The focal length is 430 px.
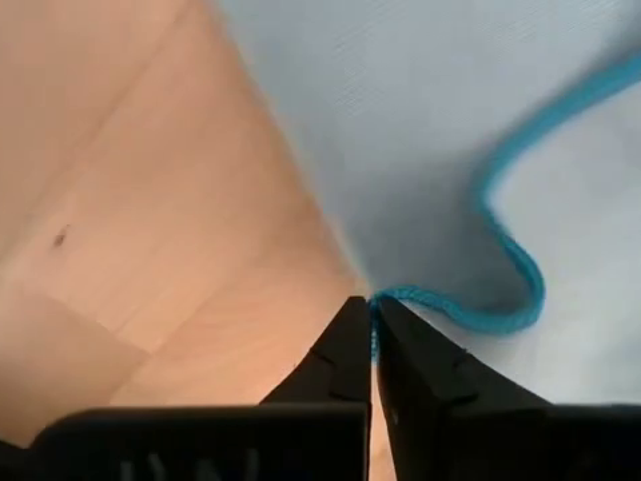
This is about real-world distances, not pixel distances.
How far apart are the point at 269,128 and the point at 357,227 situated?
3.5 centimetres

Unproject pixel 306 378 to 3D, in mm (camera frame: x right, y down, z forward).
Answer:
(-2, 20, 63)

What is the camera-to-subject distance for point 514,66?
3.91 inches

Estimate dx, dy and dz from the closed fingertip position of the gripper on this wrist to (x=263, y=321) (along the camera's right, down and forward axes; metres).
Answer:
(-0.029, 0.004, 0.019)

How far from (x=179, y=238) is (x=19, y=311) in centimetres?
4.9

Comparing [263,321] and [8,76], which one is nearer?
[8,76]

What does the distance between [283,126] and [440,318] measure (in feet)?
0.24

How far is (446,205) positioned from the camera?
11.5 cm

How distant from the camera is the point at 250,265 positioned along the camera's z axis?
0.12 meters

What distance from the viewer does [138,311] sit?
0.12 metres

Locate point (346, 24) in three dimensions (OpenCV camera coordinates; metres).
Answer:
(0.006, -0.045, 0.091)

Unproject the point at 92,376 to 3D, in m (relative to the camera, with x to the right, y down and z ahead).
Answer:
(-0.069, 0.041, 0.130)

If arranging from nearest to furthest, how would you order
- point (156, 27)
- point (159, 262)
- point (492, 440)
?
point (492, 440) → point (156, 27) → point (159, 262)

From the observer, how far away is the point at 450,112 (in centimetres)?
10.3

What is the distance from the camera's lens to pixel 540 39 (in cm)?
9.7

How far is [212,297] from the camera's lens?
0.12m

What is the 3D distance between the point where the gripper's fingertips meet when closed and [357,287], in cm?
1.8

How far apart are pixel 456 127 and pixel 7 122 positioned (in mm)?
103

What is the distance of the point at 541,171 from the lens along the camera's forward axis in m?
0.11

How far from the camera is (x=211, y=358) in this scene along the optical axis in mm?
133

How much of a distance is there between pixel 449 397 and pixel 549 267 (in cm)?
8.4

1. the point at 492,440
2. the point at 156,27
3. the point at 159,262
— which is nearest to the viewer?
the point at 492,440

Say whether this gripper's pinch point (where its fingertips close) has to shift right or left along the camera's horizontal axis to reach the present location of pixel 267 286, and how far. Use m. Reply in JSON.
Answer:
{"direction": "left", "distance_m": 0.027}

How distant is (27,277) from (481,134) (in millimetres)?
122

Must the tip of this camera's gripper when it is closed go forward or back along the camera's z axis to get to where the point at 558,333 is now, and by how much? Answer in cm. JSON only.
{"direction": "forward", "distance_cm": 2.6}

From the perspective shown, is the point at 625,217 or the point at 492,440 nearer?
the point at 492,440
